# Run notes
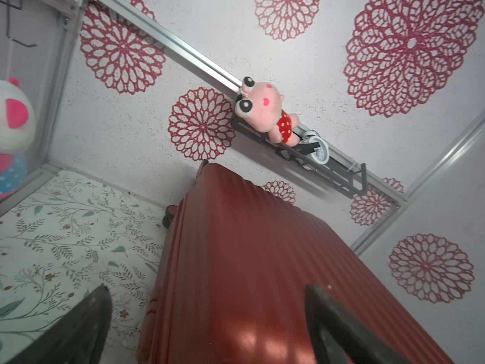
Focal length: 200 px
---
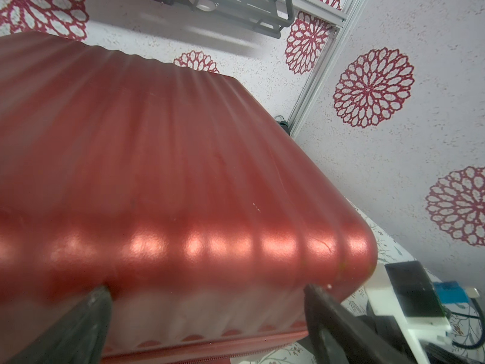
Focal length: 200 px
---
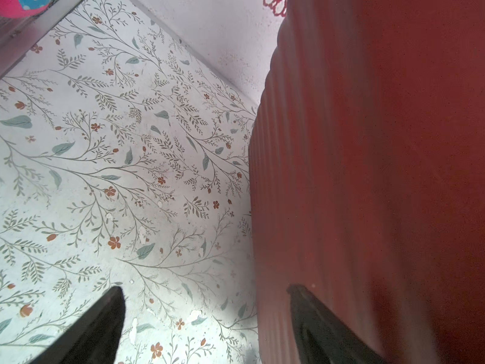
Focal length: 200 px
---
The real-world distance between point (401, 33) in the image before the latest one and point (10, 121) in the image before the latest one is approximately 82.2 cm.
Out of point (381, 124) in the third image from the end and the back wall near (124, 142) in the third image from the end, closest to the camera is the back wall near (124, 142) in the third image from the end.
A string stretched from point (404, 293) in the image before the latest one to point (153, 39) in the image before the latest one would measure 57.7 cm.
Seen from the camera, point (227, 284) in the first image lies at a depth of 18.6 cm.
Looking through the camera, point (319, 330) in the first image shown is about 8.3 cm away.
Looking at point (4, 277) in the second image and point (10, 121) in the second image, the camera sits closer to point (4, 277) in the second image.
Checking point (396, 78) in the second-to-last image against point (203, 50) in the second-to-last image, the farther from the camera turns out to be point (396, 78) in the second-to-last image.
